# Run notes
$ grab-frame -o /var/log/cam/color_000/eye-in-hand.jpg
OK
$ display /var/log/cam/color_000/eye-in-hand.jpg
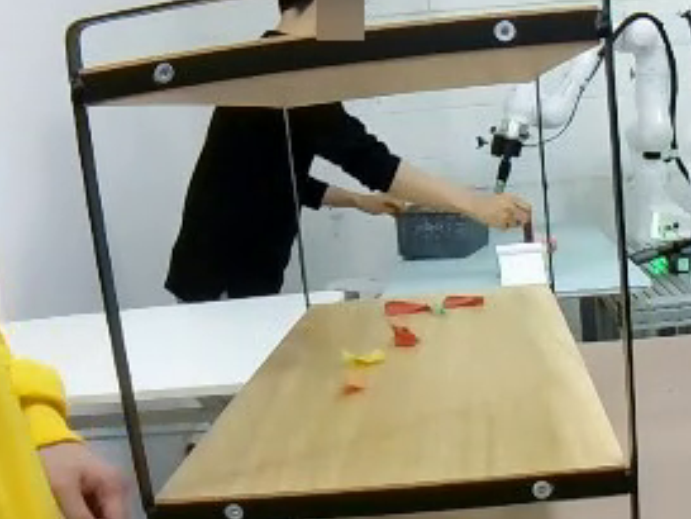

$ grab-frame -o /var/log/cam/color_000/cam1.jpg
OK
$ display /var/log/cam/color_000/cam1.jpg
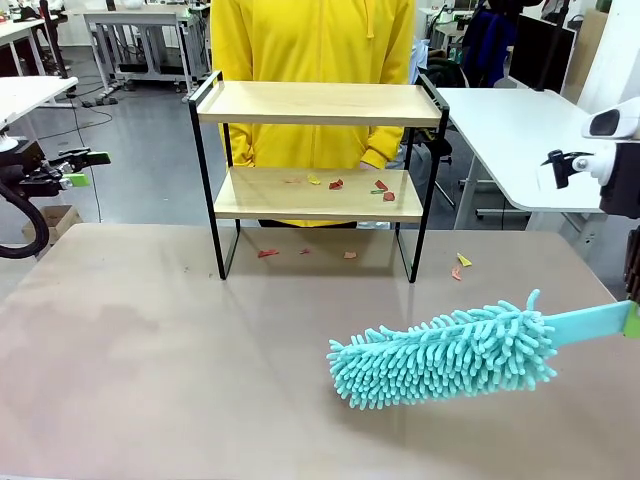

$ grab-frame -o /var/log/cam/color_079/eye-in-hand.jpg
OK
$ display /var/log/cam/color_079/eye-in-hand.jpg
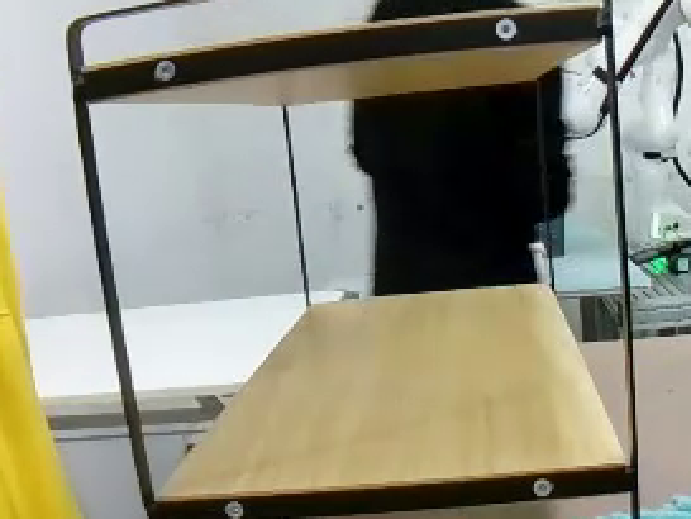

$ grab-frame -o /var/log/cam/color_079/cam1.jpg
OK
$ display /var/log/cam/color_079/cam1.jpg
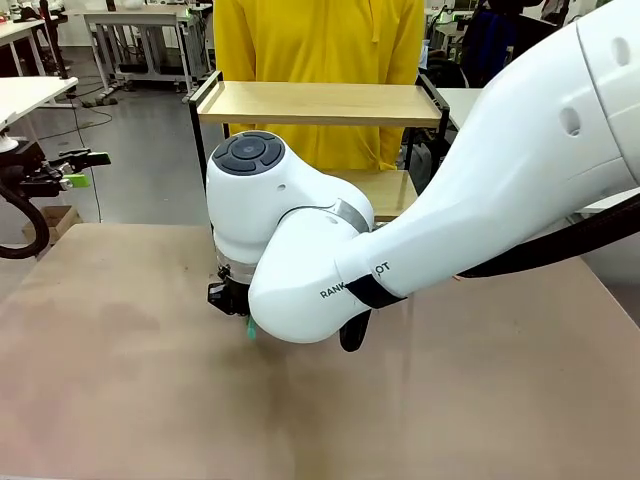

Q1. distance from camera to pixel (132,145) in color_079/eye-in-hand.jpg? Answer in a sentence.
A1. Pixel (132,145) in color_079/eye-in-hand.jpg appears at a camera distance of 293.9 centimeters.

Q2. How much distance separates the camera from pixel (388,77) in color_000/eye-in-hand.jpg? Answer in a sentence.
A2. The camera sees pixel (388,77) in color_000/eye-in-hand.jpg at a depth of 36.9 centimeters.

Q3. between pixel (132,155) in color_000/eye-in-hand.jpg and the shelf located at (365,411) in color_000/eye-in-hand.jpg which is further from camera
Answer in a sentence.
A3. Between pixel (132,155) in color_000/eye-in-hand.jpg and the shelf located at (365,411) in color_000/eye-in-hand.jpg, the one lying at greater depth is pixel (132,155) in color_000/eye-in-hand.jpg.

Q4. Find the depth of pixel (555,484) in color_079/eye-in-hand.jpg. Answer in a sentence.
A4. Pixel (555,484) in color_079/eye-in-hand.jpg sits 35.1 centimeters from the camera.

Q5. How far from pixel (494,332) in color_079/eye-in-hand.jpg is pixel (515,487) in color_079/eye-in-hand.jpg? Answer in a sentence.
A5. A string stretched from pixel (515,487) in color_079/eye-in-hand.jpg to pixel (494,332) in color_079/eye-in-hand.jpg would measure 23.8 centimeters.

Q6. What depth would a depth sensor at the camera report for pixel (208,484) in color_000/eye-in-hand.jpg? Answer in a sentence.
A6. The camera sees pixel (208,484) in color_000/eye-in-hand.jpg at a depth of 38.6 centimeters.

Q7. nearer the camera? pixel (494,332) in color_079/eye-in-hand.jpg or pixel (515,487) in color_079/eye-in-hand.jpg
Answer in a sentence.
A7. Of pixel (494,332) in color_079/eye-in-hand.jpg and pixel (515,487) in color_079/eye-in-hand.jpg, the shallower in depth is pixel (515,487) in color_079/eye-in-hand.jpg.

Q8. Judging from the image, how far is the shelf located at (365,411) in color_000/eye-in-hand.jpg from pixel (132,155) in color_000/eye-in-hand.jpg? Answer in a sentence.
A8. A string stretched from the shelf located at (365,411) in color_000/eye-in-hand.jpg to pixel (132,155) in color_000/eye-in-hand.jpg would measure 260.7 centimeters.

